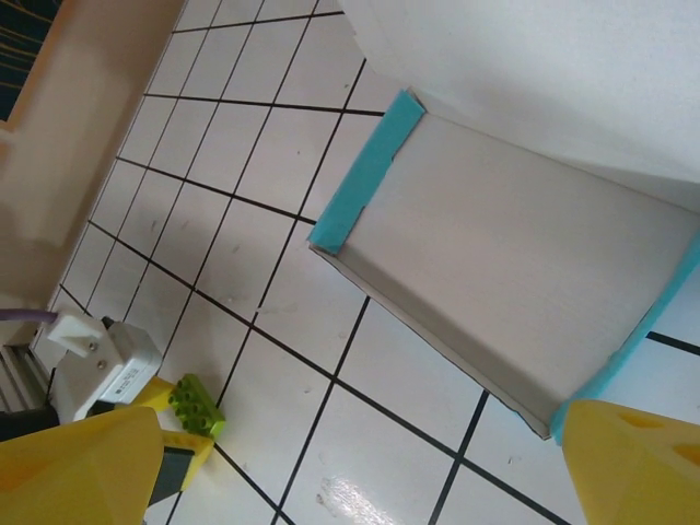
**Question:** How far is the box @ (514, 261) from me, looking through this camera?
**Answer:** Approximately 25 centimeters.

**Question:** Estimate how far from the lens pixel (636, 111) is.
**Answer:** 18 centimeters, roughly.

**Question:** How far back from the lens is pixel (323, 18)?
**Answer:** Roughly 43 centimeters from the viewpoint.

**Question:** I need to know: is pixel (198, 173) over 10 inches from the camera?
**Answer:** yes

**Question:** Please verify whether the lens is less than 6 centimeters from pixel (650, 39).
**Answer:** no

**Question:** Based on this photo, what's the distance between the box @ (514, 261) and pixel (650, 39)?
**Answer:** That's roughly 13 centimeters.

